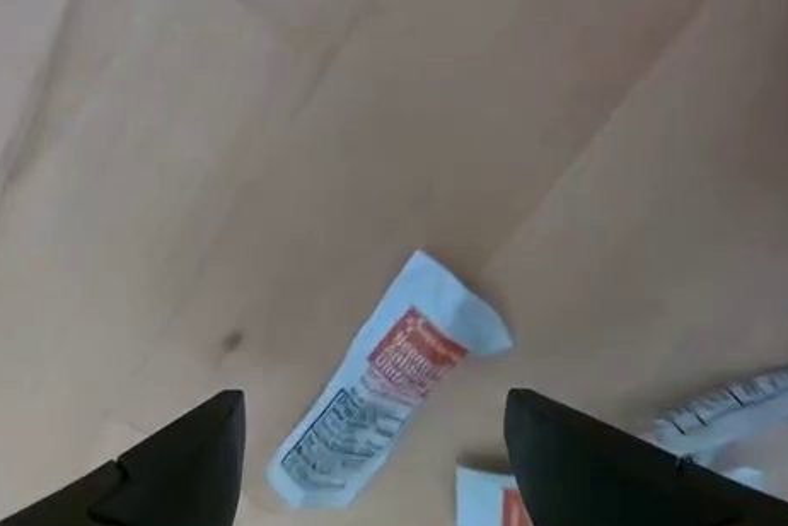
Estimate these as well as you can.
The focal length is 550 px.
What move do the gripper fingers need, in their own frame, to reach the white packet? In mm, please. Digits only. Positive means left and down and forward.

-4, +9, +16

